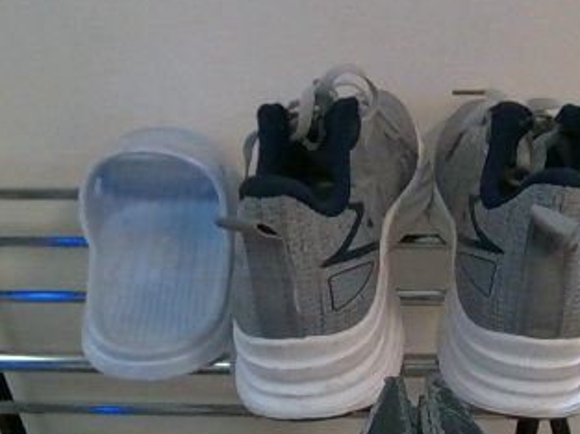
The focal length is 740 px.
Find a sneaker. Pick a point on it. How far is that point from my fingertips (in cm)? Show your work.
Where the fingertips would meet: at (414, 399), depth ≈ 10.0 cm
Sneaker: at (514, 206), depth ≈ 29.8 cm
Ahead = object depth - fingertip depth = 29.8 - 10.0 = 19.8 cm
Right of the fingertips ≈ 5.6 cm
Down from the fingertips ≈ -3.3 cm
Total distance = sqrt(ahead^2 + right^2 + down^2) = sqrt(19.8^2 + 5.6^2 + (-3.3)^2) = 20.8 cm
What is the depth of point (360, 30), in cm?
47.3
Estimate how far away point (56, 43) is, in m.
0.480
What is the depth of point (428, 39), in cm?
47.6
